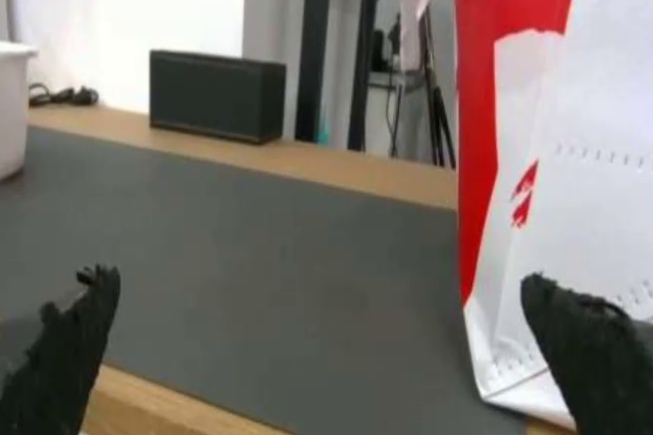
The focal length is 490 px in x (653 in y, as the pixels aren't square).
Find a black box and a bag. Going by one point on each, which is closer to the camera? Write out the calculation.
Black box: pixel (218, 97), depth ≈ 77.8 cm
Bag: pixel (609, 39), depth ≈ 20.0 cm
Comparison: 20.0 < 77.8
Closer to the camera: bag
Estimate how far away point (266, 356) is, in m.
0.291
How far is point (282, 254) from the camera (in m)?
0.420
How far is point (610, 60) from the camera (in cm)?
20.1
